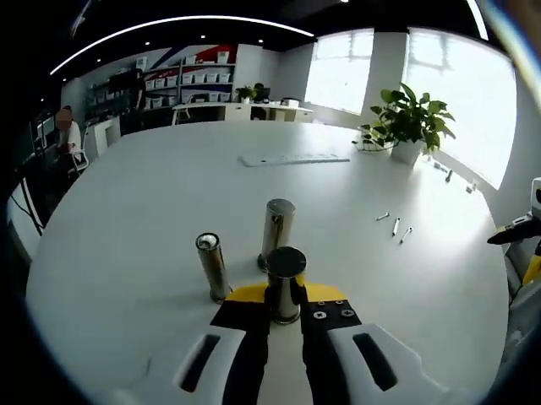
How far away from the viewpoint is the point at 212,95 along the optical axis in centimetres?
397.5

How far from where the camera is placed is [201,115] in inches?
138.50

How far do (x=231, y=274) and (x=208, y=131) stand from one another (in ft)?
1.89

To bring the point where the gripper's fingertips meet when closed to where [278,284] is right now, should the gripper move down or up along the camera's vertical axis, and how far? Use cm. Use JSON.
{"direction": "up", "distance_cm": 1.7}

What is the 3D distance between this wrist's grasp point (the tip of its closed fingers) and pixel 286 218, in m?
0.05

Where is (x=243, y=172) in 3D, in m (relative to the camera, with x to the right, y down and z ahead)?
(-0.069, -0.059, 0.308)

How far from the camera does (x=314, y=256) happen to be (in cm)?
17.2

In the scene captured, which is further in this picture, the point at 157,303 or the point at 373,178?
the point at 373,178

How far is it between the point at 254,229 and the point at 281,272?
11.2 cm

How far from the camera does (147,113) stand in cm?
317.7

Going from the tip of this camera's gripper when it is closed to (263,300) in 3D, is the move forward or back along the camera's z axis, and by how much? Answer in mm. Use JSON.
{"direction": "back", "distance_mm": 29}

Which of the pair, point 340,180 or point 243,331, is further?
point 340,180

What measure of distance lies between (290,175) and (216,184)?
0.13 meters

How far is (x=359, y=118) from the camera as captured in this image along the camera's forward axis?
102.40 inches

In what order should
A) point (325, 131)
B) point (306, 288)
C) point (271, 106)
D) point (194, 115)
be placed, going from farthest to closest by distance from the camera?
point (194, 115)
point (271, 106)
point (325, 131)
point (306, 288)

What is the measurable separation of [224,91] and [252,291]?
210.77 inches

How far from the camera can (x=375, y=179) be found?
386mm

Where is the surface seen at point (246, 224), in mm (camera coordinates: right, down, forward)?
(-40, 21, 197)

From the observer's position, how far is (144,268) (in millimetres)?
122

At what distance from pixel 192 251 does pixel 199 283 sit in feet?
0.13

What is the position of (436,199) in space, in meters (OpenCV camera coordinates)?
(0.443, -0.018, 0.372)

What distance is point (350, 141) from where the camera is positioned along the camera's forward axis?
73.5 centimetres

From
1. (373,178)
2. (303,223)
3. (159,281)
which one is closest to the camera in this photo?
(159,281)

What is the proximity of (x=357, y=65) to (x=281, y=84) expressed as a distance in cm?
267.8

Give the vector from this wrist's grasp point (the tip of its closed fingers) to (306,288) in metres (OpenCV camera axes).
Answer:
(0.011, -0.010, -0.019)

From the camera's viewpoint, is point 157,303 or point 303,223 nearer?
point 157,303

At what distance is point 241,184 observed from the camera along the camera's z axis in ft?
0.89
